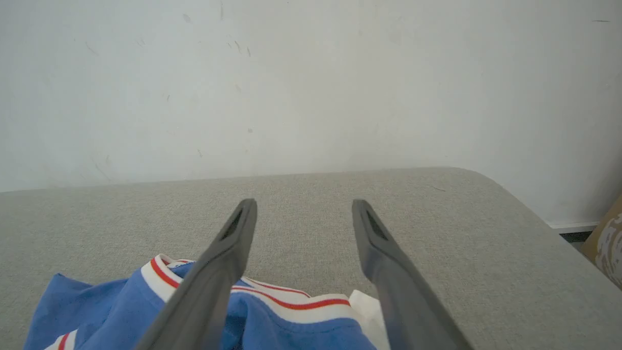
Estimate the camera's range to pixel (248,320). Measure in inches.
roughly 6in
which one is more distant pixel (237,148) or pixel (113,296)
pixel (237,148)
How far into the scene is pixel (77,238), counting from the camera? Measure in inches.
roughly 12in
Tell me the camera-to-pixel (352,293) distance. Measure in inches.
roughly 9in
